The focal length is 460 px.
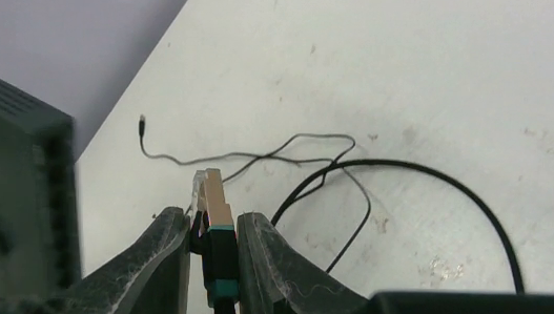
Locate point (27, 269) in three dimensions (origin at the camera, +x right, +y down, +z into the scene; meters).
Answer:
(-0.144, 0.065, 0.248)

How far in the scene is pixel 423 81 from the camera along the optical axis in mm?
498

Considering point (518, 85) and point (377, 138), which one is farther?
point (377, 138)

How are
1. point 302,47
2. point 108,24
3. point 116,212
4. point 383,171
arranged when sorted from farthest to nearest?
1. point 108,24
2. point 116,212
3. point 302,47
4. point 383,171

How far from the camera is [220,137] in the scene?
24.59 inches

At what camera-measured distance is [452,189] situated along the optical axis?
444 millimetres

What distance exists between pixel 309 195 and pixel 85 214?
0.410 meters

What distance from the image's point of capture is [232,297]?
0.378 feet

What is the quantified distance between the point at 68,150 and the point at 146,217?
0.443 meters

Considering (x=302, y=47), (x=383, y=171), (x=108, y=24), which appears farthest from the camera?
(x=108, y=24)

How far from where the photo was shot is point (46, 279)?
244 millimetres

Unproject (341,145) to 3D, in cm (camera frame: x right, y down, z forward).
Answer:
(7.0, -1.3, 52.3)

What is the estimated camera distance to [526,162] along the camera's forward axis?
0.421 m

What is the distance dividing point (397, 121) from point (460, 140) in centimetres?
6.6

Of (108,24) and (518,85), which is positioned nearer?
(518,85)

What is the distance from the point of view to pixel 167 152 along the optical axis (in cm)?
66.9

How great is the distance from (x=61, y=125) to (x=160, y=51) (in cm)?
59.2

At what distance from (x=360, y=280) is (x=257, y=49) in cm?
34.9

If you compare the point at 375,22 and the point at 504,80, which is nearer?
the point at 504,80

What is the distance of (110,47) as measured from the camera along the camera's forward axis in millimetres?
771

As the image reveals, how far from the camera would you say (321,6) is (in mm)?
612

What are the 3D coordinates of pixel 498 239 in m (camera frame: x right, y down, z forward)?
(0.187, 0.071, 0.410)

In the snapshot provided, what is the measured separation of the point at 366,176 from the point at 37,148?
1.168ft
